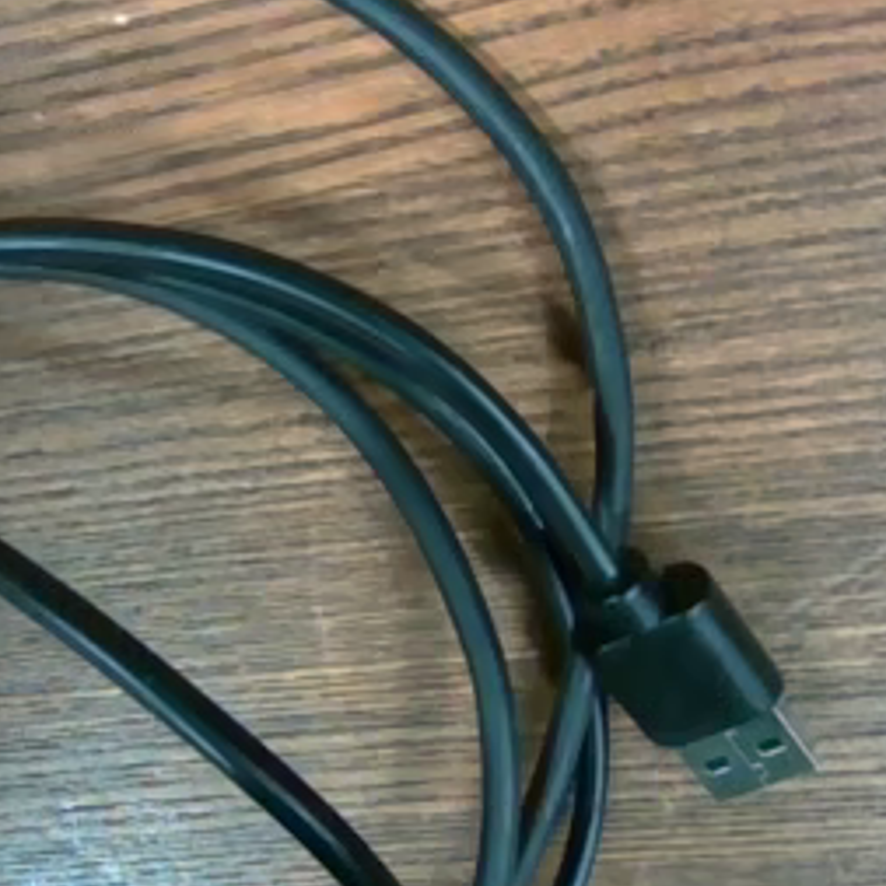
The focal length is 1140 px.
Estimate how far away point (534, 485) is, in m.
0.11
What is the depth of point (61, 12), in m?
0.11
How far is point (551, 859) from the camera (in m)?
0.13
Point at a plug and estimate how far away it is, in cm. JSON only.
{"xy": [684, 667], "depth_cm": 11.4}
